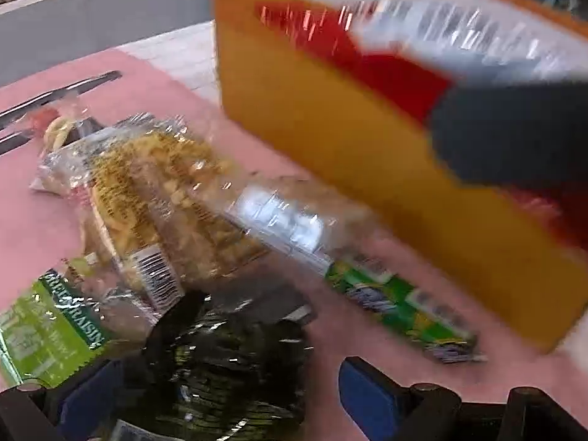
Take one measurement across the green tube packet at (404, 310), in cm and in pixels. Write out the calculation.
Physical size ≈ 2.4 cm
Edge pixels: (391, 331), (420, 288)
Apparent size = √((420 - 391)² + (331 - 288)²) = 52 px
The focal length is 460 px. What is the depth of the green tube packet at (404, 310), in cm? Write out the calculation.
Depth = focal length × physical size / apparent size = 460 × 2.4 / 52 = 21.2 cm
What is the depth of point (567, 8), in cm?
248.4
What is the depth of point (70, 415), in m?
0.10
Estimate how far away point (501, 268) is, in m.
0.19
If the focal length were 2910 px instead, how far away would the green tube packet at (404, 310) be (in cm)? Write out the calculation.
Depth = focal length × physical size / apparent size = 2910 × 2.4 / 52 = 134.3 cm
